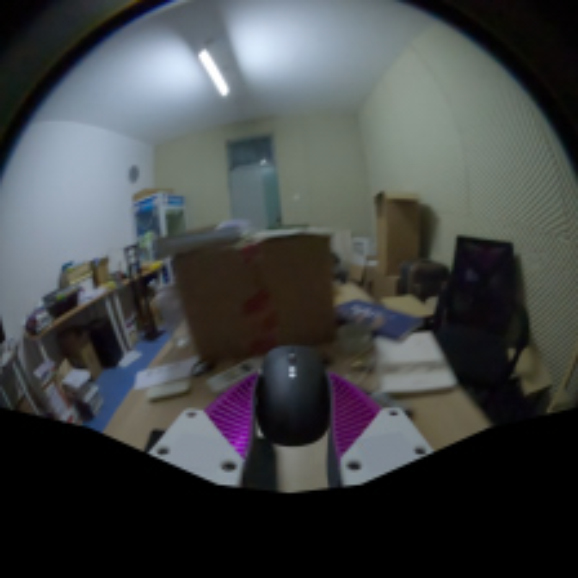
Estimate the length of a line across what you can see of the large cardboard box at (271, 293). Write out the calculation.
Real size ≈ 38.9 cm
Edges: (183, 308), (330, 283)
Apparent size = √((330 - 183)² + (308 - 283)²) = 149 px
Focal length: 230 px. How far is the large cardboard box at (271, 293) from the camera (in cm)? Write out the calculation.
Depth = focal length · real size / apparent size = 230 · 38.9 / 149 = 60.0 cm
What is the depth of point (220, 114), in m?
2.76
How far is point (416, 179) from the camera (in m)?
1.91
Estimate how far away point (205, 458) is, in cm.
6.5
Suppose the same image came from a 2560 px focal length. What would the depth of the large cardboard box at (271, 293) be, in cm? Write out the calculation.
Depth = focal length · real size / apparent size = 2560 · 38.9 / 149 = 668.3 cm
